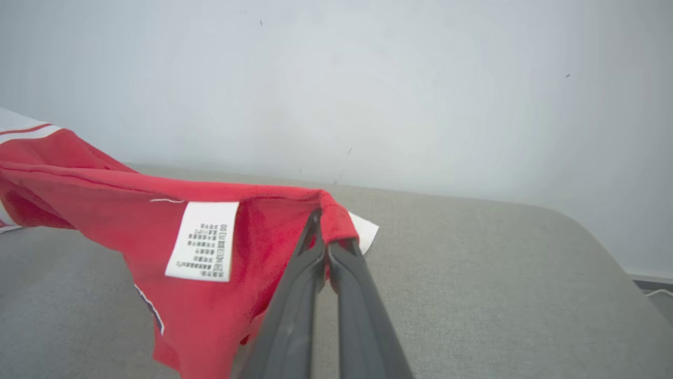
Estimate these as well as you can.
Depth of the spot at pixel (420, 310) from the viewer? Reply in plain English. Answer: That's 0.269m.
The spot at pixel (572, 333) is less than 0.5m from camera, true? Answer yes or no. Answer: yes
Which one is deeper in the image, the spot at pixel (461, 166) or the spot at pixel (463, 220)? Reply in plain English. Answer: It's the spot at pixel (461, 166).
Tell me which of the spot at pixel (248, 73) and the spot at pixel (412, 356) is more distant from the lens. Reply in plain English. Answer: I think the spot at pixel (248, 73).
